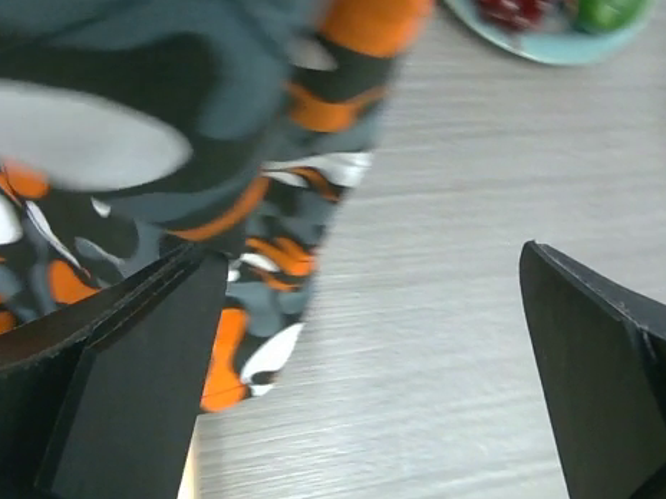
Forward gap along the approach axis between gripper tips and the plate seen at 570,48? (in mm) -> About 289 mm.
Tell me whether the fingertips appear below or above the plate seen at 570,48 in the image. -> Below.
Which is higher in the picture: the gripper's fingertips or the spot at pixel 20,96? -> The spot at pixel 20,96.
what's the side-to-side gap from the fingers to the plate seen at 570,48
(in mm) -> Right by 155 mm.
